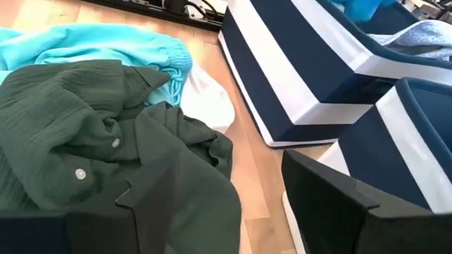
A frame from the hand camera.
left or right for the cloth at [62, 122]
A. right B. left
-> B
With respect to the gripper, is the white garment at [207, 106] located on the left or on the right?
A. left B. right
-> A
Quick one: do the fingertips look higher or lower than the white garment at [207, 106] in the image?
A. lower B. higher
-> A
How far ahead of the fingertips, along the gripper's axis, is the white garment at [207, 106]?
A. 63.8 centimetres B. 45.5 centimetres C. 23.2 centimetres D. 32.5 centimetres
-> D
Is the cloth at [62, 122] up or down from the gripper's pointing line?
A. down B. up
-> A
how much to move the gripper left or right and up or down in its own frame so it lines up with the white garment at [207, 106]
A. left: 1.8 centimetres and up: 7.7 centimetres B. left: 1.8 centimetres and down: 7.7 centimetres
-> B
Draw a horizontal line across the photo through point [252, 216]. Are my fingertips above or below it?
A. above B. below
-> A
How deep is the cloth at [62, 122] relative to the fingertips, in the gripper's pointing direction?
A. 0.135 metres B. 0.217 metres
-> A
